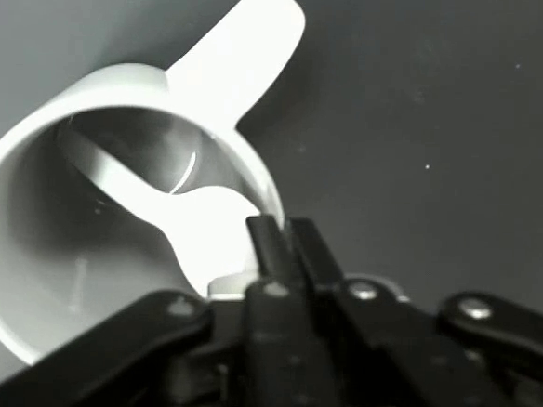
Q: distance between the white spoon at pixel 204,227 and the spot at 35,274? around 7.1 cm
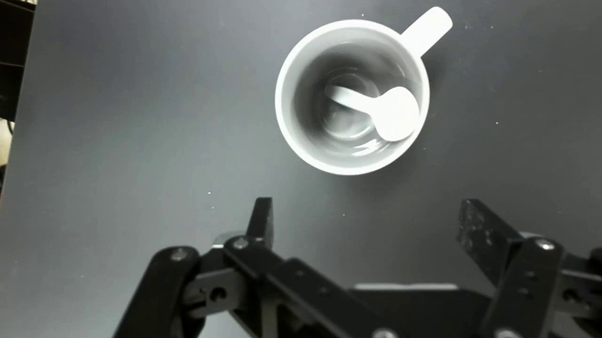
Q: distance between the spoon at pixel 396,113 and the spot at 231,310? around 13.9 cm
